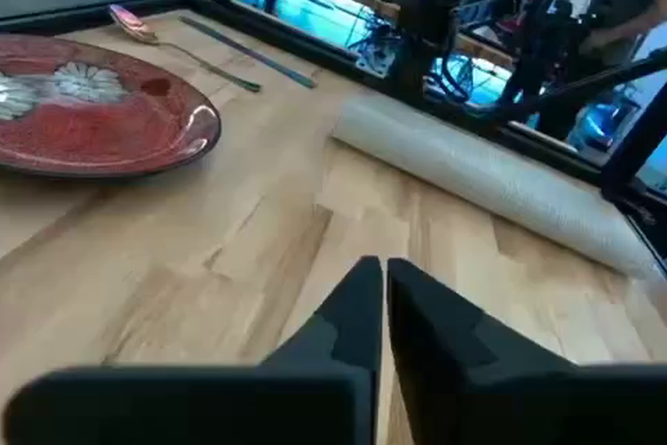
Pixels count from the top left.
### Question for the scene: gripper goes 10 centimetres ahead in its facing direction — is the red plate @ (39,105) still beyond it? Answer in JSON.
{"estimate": true}

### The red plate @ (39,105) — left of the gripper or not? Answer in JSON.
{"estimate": true}

